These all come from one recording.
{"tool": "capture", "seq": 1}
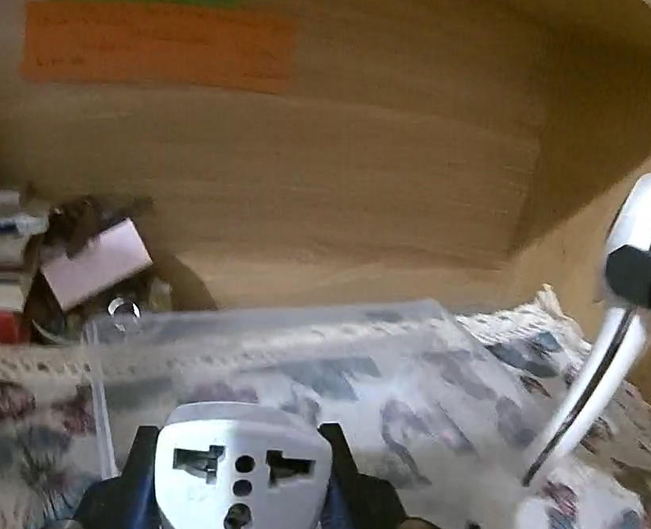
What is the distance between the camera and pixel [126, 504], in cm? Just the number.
7.7
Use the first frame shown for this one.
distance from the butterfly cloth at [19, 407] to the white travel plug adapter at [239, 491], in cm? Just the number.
24.9
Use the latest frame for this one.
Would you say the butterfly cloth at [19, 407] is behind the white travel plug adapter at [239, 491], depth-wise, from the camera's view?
yes
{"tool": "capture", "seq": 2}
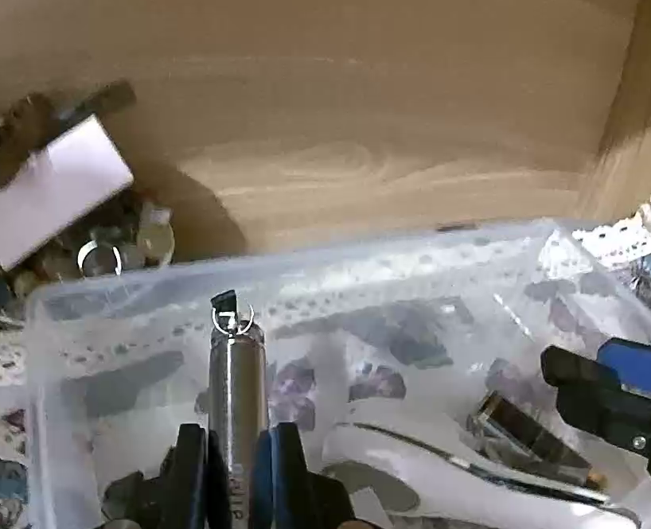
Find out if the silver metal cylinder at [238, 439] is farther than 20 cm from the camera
no
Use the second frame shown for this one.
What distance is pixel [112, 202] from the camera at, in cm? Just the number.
22.7
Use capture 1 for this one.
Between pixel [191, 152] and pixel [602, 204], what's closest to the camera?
pixel [191, 152]
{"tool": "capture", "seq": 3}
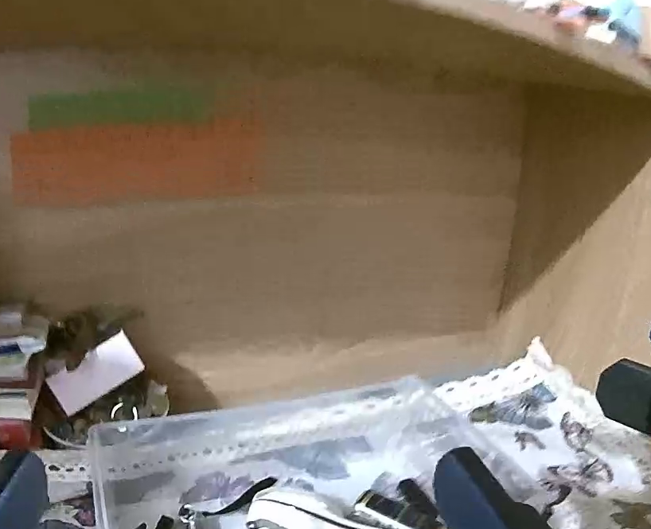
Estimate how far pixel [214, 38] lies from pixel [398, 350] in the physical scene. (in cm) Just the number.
37.7
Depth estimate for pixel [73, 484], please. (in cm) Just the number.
29.3
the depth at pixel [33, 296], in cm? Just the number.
35.8
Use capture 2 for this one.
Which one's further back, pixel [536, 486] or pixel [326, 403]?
pixel [326, 403]
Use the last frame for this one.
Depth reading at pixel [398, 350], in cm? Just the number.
54.6
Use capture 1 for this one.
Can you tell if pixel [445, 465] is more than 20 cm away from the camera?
yes
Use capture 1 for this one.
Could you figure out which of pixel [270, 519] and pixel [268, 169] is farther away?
pixel [268, 169]
